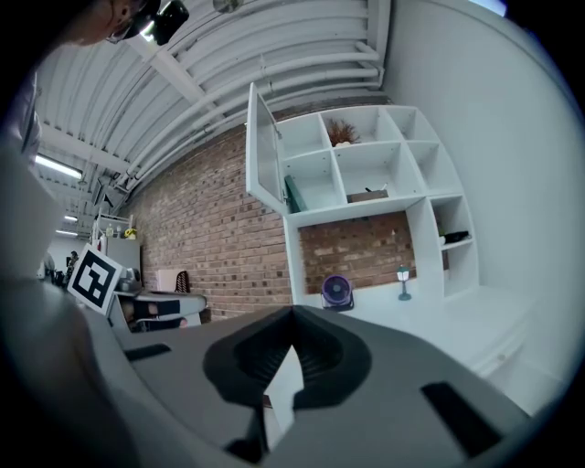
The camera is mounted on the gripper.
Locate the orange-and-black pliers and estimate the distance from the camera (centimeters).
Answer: I'd need a view that shows the orange-and-black pliers, and this one doesn't.
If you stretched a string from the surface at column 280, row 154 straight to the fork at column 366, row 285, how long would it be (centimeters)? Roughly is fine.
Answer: The camera can't see the fork from here.
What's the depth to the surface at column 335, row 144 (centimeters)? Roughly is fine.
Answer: Estimated at 72 centimetres.
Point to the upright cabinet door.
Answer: column 262, row 151
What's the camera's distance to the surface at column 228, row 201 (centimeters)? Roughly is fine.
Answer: The surface at column 228, row 201 sits about 109 centimetres away.
